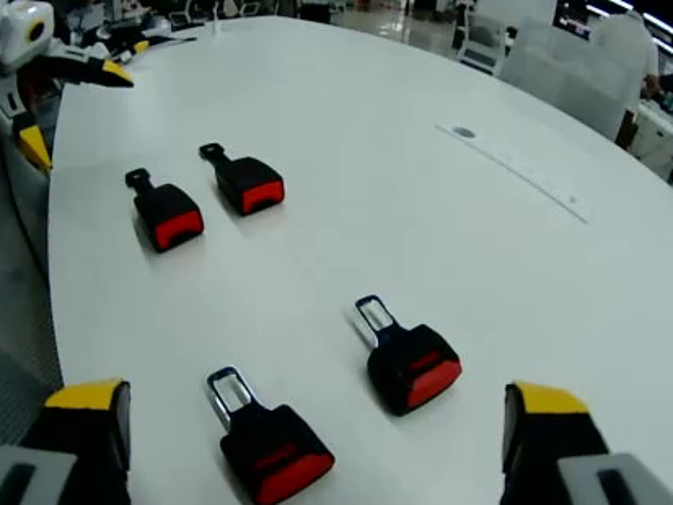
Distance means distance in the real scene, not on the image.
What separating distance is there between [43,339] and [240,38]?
113.5cm

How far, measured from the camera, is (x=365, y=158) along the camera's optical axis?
418 millimetres

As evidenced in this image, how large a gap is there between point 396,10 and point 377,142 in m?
6.45

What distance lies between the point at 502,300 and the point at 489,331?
0.04m

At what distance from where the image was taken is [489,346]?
241 mm

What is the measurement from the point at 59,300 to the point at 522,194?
52.5 cm

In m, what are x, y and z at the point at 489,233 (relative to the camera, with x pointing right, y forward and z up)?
(0.161, 0.337, 0.018)

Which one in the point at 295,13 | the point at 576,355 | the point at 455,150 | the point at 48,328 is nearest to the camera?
the point at 48,328

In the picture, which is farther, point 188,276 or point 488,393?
point 188,276

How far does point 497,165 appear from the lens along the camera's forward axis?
0.46 meters

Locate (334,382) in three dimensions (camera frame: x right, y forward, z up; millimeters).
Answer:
(0, 212, -83)

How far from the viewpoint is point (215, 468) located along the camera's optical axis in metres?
0.16

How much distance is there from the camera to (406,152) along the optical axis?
44.4 centimetres

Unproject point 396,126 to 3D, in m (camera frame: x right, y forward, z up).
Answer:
(0.096, 0.503, 0.193)

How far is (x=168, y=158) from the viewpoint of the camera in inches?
15.04

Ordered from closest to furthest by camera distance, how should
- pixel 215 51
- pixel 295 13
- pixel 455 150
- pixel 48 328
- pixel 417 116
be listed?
1. pixel 48 328
2. pixel 455 150
3. pixel 417 116
4. pixel 215 51
5. pixel 295 13

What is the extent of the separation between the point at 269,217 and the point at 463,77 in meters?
0.81

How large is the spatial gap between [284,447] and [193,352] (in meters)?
0.10

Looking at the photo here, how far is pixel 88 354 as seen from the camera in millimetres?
193

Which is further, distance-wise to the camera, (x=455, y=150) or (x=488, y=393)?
(x=455, y=150)

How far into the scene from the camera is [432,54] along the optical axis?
3.390 feet

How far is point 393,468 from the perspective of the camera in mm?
174

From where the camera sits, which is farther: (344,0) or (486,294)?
(344,0)
